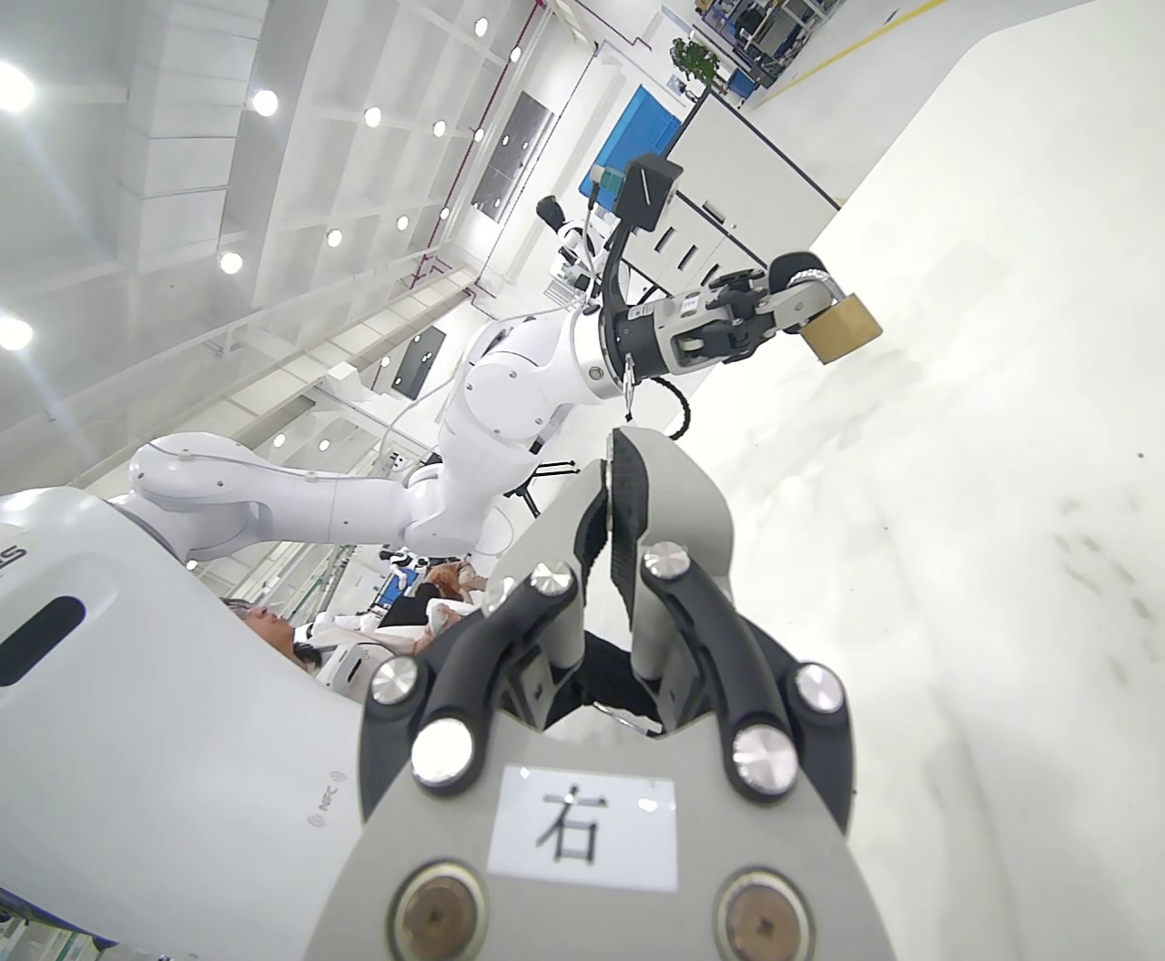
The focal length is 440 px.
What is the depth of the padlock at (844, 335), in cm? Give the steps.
True size ≈ 3.2 cm
Endpoints: (826, 309), (854, 350)
Apparent size = √((854 − 826)² + (350 − 309)²) = 50 px
Distance from the camera = focal length × true size ÷ apparent size = 440 × 3.2 ÷ 50 = 28.2 cm
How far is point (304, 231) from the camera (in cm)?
394.0
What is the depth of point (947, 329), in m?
0.269
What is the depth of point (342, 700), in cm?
38.7
